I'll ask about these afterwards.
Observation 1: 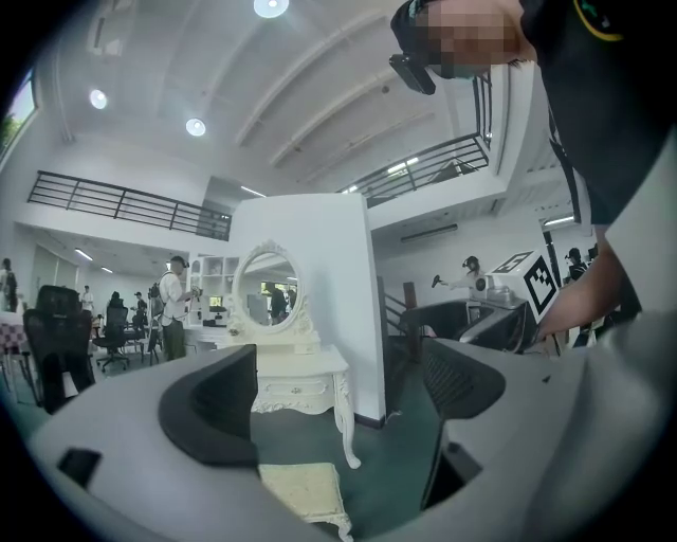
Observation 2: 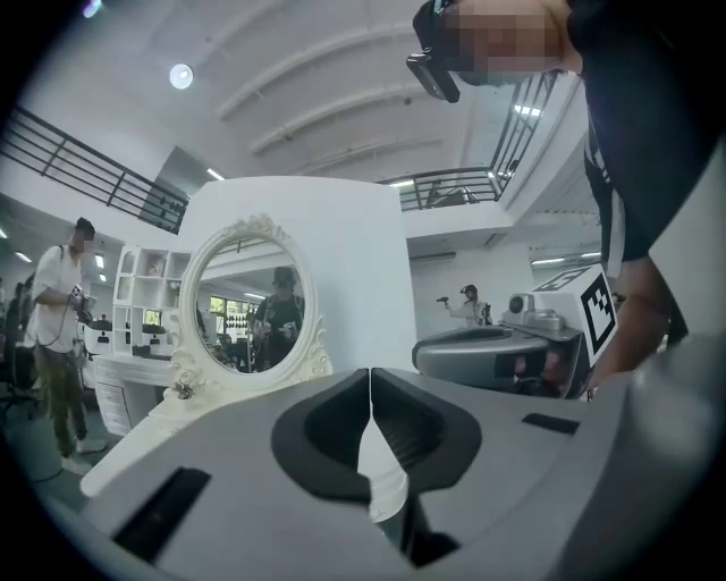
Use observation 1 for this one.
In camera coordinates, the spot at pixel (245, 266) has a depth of 1.14 m.
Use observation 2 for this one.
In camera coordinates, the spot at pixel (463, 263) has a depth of 3.26 m.
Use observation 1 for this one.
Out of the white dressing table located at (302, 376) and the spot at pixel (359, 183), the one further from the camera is the spot at pixel (359, 183).
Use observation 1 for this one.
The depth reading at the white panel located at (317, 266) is 1.58 m.
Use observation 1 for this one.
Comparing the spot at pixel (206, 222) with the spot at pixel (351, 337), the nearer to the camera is the spot at pixel (351, 337).
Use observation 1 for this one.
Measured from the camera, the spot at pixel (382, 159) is 4.15 m away.
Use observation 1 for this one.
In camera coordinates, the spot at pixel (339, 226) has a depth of 1.49 m.
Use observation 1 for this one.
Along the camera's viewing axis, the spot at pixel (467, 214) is 2.47 m out.
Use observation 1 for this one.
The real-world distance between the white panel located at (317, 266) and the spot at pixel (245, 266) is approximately 0.67 m.
